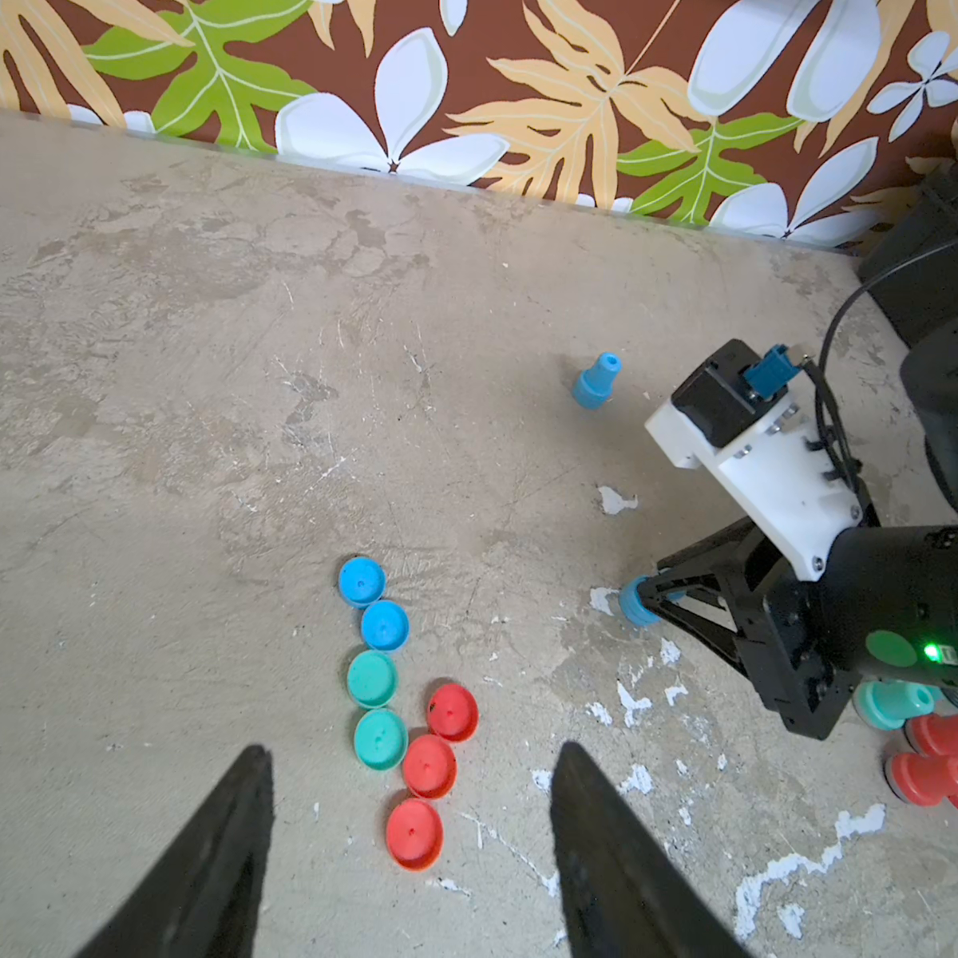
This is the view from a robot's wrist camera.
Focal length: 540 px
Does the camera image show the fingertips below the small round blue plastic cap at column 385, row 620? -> yes
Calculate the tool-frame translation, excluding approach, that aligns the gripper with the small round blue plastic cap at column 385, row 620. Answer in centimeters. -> 1.8 centimeters left and 11.3 centimeters down
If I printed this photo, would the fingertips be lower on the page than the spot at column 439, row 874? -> no
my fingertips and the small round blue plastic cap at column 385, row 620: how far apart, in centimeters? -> 20.0 centimeters
